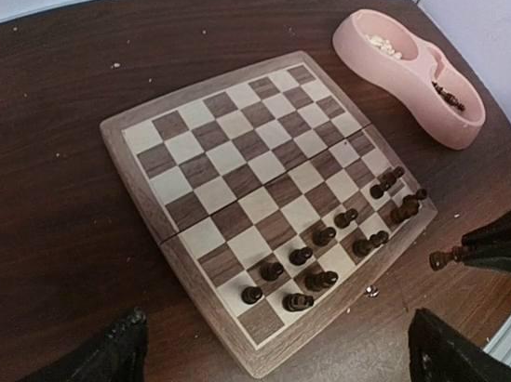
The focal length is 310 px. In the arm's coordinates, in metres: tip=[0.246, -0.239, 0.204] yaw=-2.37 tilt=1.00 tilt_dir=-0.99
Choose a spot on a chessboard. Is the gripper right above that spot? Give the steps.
Chessboard: at (256, 159)
Going straight down, the gripper lands at: (220, 334)
Offset right in the image: about 0.023 m
Offset up in the image: about 0.169 m
Image right, in the arm's axes = (cos(yaw), sin(yaw)) = (cos(-2.37), sin(-2.37)) = (-0.717, -0.697)
Image up, in the arm's axes = (-sin(yaw), cos(yaw)) = (0.697, -0.717)
Move = offset right * image right + offset up * image up = 0.023 * (-0.717, -0.697) + 0.169 * (0.697, -0.717) = (0.101, -0.137) m
New position = tip + move = (0.246, -0.239) + (0.101, -0.137) = (0.347, -0.376) m
Distance to move = sqrt(0.101^2 + (-0.137)^2) = 0.170 m
Lined up (within 0.02 m)? 0.170 >= 0.02, so no
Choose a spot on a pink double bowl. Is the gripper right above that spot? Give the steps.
Pink double bowl: at (408, 77)
Going straight down, the gripper lands at: (220, 334)
Offset right in the image: about 0.248 m
Offset up in the image: about 0.350 m
Image right, in the arm's axes = (cos(yaw), sin(yaw)) = (cos(-2.37), sin(-2.37)) = (-0.717, -0.697)
Image up, in the arm's axes = (-sin(yaw), cos(yaw)) = (0.697, -0.717)
Move = offset right * image right + offset up * image up = 0.248 * (-0.717, -0.697) + 0.350 * (0.697, -0.717) = (0.066, -0.424) m
New position = tip + move = (0.246, -0.239) + (0.066, -0.424) = (0.312, -0.663) m
Distance to move = sqrt(0.066^2 + (-0.424)^2) = 0.429 m
Lined up (within 0.02 m)? 0.429 >= 0.02, so no
